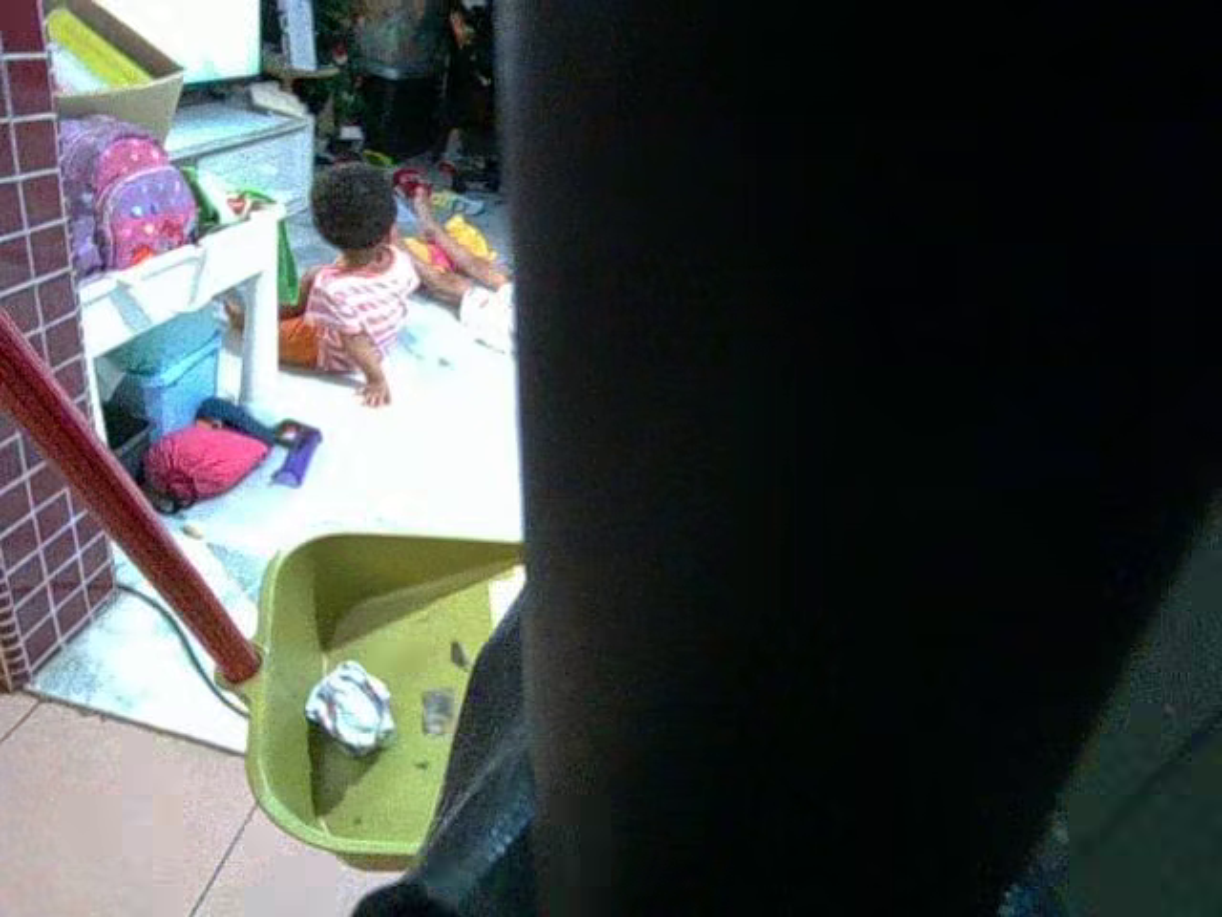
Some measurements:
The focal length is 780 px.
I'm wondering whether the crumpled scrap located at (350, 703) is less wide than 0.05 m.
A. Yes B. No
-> B
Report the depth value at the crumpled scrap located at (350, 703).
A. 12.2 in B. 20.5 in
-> B
